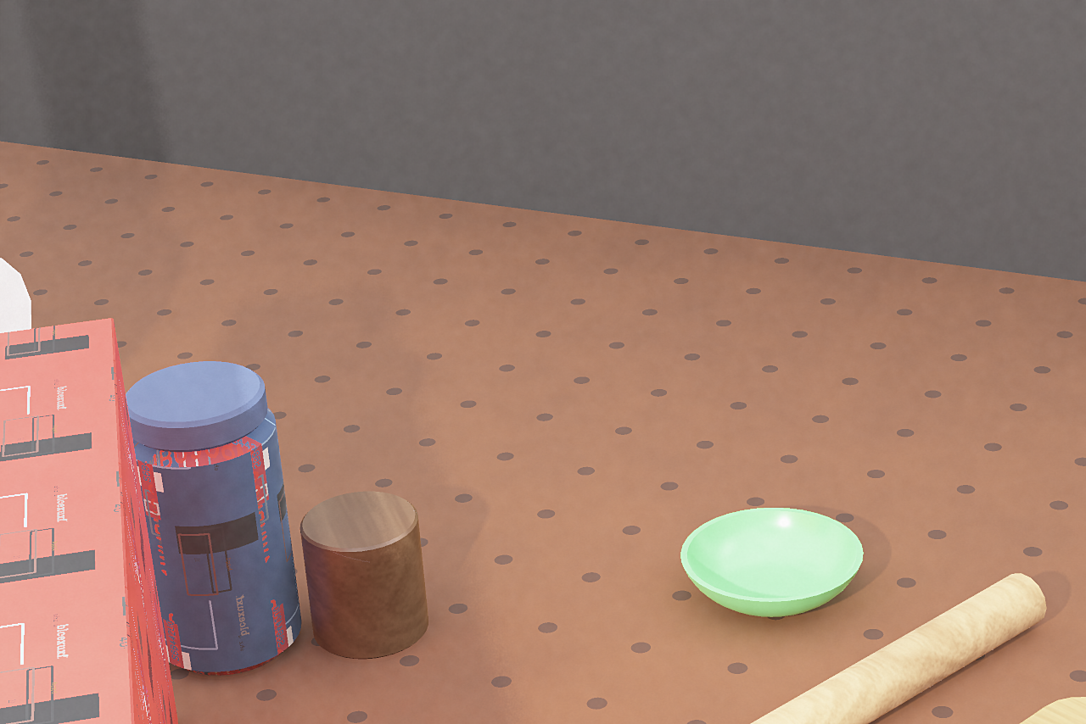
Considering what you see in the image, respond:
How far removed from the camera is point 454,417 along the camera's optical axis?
129.0 cm

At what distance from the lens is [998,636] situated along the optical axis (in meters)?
1.036

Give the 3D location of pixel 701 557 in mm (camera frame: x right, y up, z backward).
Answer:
(76, -94, -1113)

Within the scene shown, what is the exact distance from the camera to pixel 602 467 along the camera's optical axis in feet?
4.027

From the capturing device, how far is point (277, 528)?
1.055m

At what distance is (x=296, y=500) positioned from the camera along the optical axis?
121.7 cm

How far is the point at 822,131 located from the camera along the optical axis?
4.699ft

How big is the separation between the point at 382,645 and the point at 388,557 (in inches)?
1.81

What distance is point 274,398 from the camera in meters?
1.326

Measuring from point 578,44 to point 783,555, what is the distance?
1.556ft

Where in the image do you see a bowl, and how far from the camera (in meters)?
[772, 560], 1.124 meters

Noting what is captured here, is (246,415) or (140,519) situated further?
(246,415)

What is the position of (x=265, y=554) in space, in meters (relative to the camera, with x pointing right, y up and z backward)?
(-0.126, -0.087, -1.051)

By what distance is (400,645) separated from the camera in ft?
3.536

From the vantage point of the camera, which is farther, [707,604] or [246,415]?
[707,604]

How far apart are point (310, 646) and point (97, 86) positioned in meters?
0.707

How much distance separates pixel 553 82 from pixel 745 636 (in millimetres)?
536

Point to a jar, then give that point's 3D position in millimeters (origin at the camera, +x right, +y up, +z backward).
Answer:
[215, 515], at (-145, -68, -1029)
